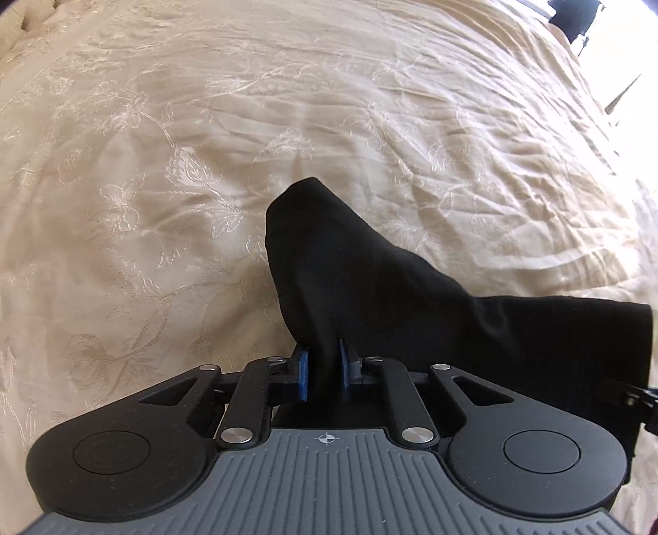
Measured in 3D, the distance from the bedspread at (165, 164) to the black pants at (370, 280) is 8.0 inches.
The spot at pixel (483, 106) lies at a distance from the spot at pixel (367, 194) of about 12.1 inches.
The picture puts the black pants at (370, 280) at a depth of 6.3 inches.
The estimated depth of the bedspread at (165, 164) from the camera is 9.0 inches.
The spot at pixel (230, 154) has a depth from the camera of 9.6 inches.
The spot at pixel (389, 111) appears at a camera distance of 12.1 inches.
Out of the spot at pixel (367, 194) and the spot at pixel (362, 303), the one further from the camera is the spot at pixel (367, 194).
